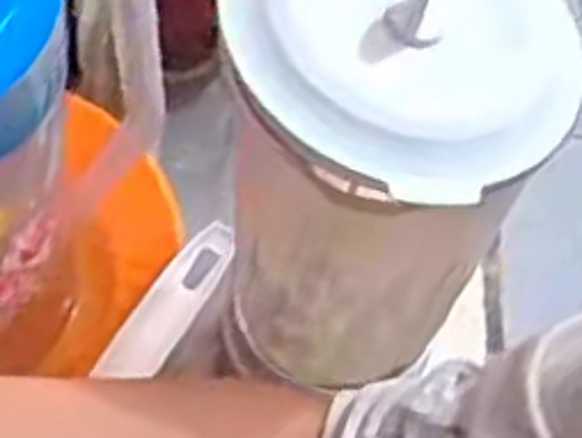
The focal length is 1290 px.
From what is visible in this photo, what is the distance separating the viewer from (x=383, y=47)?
398 mm

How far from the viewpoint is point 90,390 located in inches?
16.86

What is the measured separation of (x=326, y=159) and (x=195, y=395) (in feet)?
0.346

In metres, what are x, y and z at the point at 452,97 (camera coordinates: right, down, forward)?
(0.049, -0.037, 0.394)

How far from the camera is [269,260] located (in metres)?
0.471

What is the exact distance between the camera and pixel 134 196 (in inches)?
24.33

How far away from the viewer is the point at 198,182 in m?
0.697

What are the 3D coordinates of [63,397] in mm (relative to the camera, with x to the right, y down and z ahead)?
(-76, 59, 425)

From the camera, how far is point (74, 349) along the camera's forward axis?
62.3 centimetres

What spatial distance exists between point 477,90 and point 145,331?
0.229 m

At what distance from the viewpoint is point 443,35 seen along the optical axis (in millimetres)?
402

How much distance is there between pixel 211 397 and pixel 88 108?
238 mm

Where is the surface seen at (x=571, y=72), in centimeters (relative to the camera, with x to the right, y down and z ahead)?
(8.8, -4.6, 40.8)

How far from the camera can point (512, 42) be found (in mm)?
408

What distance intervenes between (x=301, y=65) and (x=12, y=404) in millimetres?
146

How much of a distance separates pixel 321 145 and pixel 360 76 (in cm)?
2.6

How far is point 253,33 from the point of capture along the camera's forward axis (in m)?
0.385

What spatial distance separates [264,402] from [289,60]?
0.125 meters
